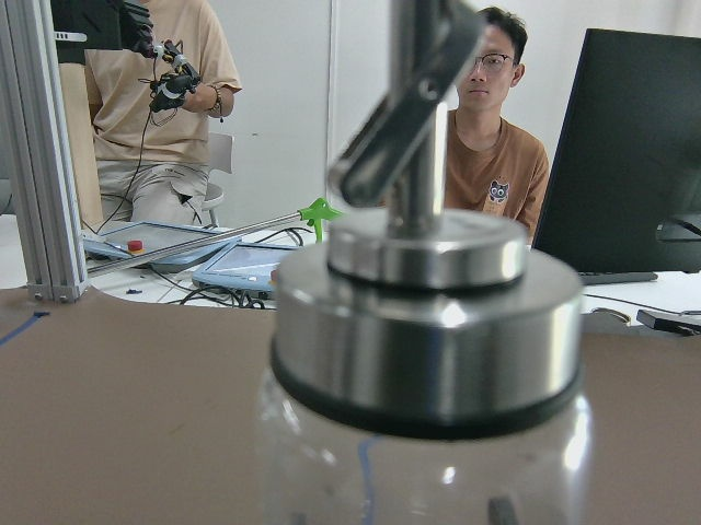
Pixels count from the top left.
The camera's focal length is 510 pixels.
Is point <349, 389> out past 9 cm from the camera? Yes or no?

yes

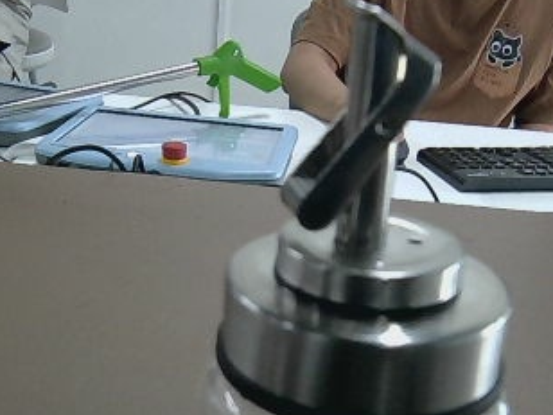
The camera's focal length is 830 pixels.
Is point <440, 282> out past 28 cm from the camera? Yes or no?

no

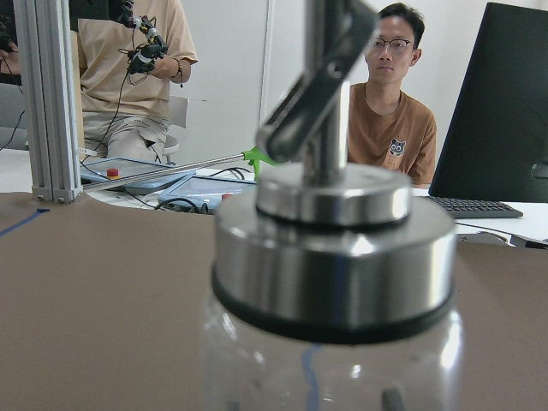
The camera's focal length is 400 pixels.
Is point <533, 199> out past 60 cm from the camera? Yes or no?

yes

